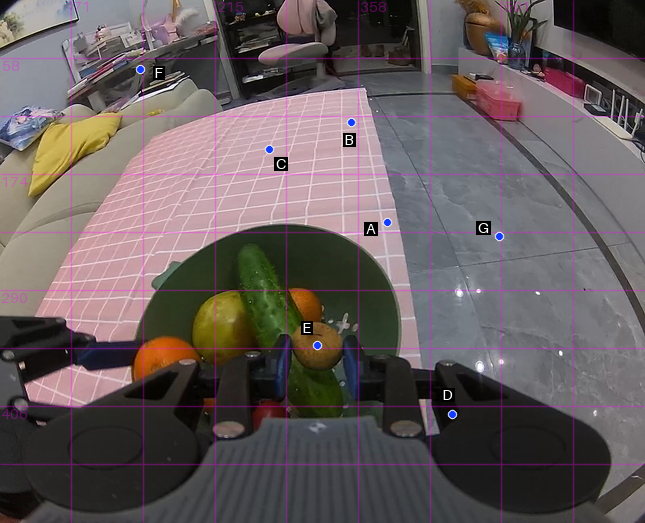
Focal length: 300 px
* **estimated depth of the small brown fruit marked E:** 128 mm
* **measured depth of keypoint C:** 547 mm
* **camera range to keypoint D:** 65 mm
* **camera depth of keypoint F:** 1265 mm
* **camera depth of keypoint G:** 843 mm
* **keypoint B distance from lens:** 581 mm
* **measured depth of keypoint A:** 358 mm
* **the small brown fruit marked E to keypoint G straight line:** 933 mm
